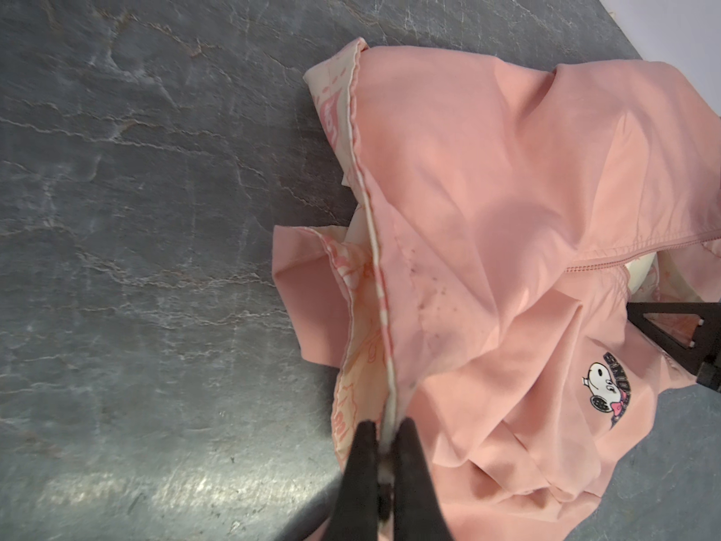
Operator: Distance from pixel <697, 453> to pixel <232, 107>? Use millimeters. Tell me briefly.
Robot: About 696 millimetres, straight-line.
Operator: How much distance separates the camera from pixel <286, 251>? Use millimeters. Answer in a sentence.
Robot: Pixel <286, 251> sits about 177 millimetres away.
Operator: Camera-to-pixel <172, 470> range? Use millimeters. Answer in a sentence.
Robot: That's 156 millimetres.
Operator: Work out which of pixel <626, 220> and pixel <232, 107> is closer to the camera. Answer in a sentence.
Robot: Pixel <232, 107> is the nearer one.
